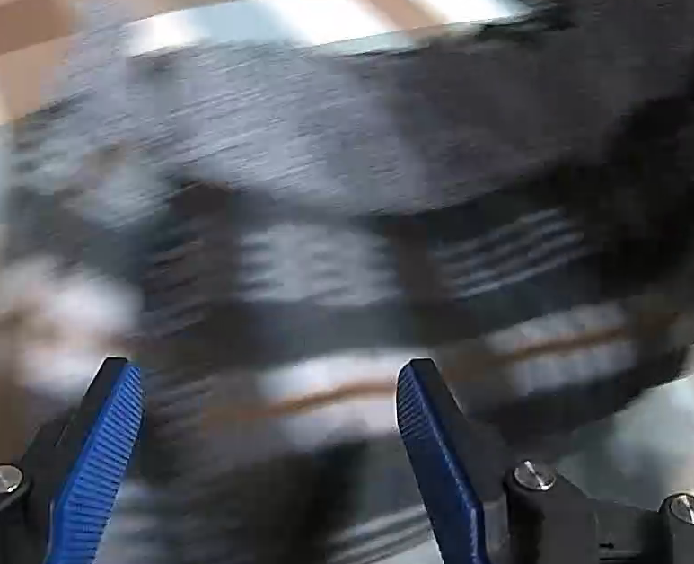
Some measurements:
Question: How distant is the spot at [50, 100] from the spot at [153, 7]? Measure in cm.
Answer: 11.0 centimeters

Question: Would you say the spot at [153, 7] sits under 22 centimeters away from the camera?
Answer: no

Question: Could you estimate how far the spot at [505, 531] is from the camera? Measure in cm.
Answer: 7.3 centimeters

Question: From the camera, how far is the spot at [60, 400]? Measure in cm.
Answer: 16.7 centimeters

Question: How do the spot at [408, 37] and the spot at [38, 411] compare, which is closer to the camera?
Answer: the spot at [38, 411]

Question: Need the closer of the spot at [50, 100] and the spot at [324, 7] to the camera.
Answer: the spot at [50, 100]

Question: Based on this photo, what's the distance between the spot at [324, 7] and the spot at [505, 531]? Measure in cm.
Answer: 36.3 centimeters

